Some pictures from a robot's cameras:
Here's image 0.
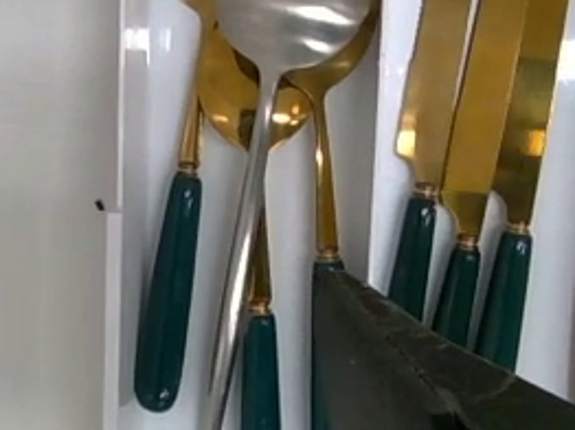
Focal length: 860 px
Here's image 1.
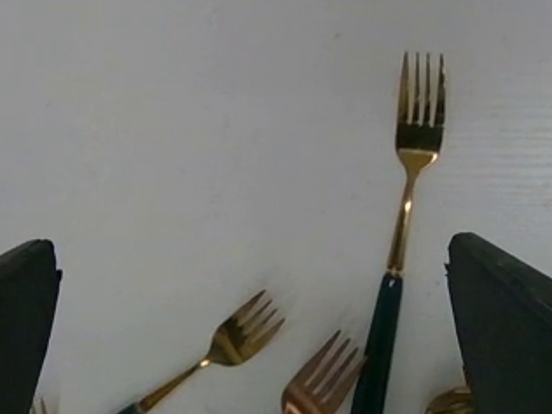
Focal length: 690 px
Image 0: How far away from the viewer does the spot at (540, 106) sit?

284 mm from the camera.

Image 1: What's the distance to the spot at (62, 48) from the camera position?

Roughly 435 mm from the viewpoint.

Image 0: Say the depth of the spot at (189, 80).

295 mm.

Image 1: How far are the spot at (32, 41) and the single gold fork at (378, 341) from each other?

It's about 292 mm.

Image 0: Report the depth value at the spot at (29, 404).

Somewhere near 323 mm.

